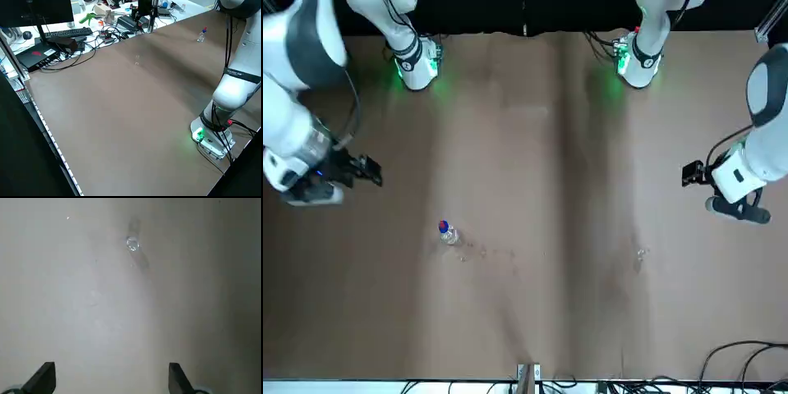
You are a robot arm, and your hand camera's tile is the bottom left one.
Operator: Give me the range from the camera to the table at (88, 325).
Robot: 0.499 m, roughly.
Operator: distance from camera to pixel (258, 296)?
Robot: 0.502 m or so.
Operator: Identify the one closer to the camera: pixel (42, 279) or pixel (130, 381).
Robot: Pixel (42, 279) is closer.
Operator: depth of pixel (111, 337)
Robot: Roughly 0.512 m from the viewpoint.
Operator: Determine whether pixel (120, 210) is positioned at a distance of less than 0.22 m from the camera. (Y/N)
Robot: N.
